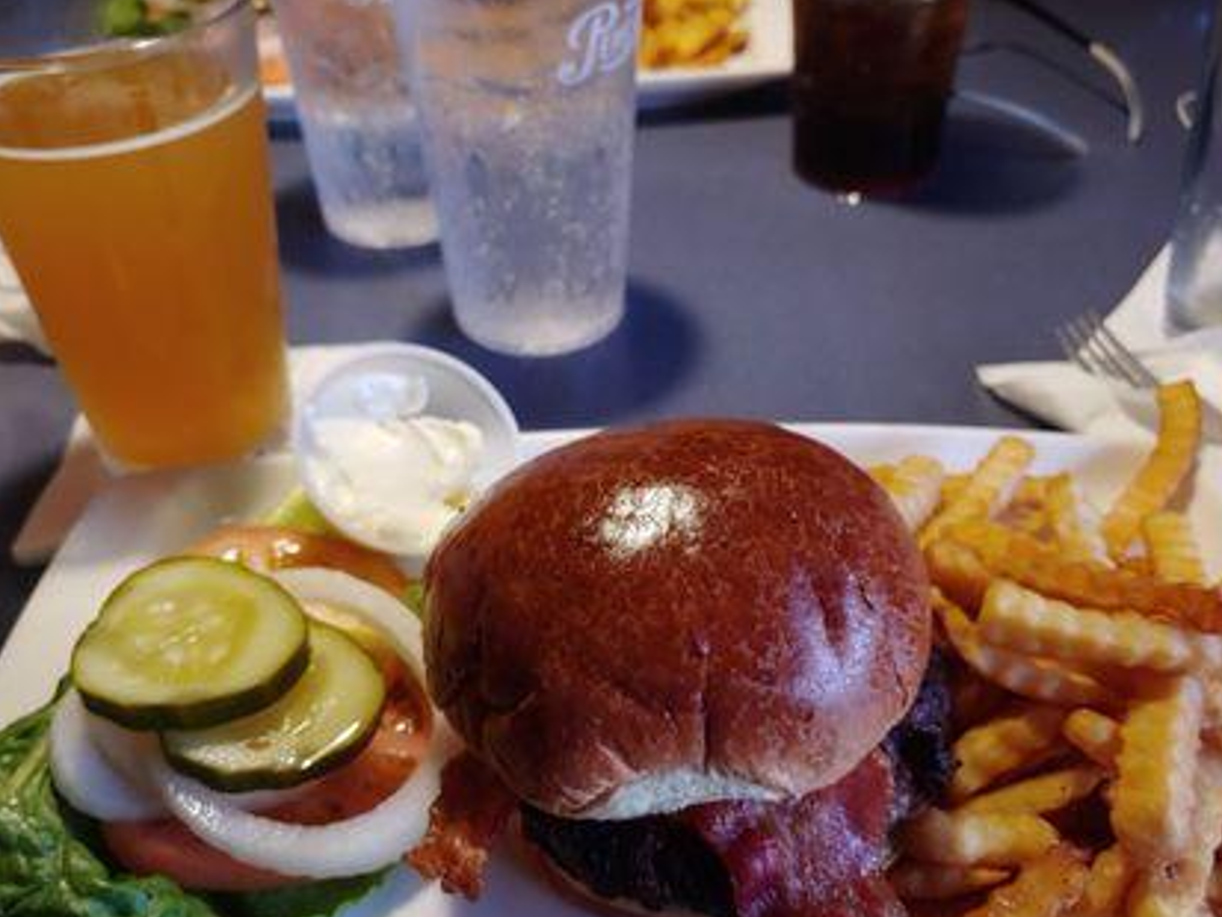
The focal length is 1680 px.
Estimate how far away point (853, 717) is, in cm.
34.0
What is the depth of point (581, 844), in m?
0.36
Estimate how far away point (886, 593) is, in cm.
35.3
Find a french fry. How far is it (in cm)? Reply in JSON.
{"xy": [1114, 637], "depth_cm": 36.5}
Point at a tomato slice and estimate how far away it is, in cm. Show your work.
Location: (294, 811)
Edges: (131, 871), (430, 729)
Size in the image = sqrt((430 - 131)^2 + (871 - 729)^2) = 331 px
Actual size: about 7.4 cm
Depth = focal length * actual size / size in the image = 1680 * 7.4 / 331 = 37.6 cm
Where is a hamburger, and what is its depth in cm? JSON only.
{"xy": [690, 693], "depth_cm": 33.2}
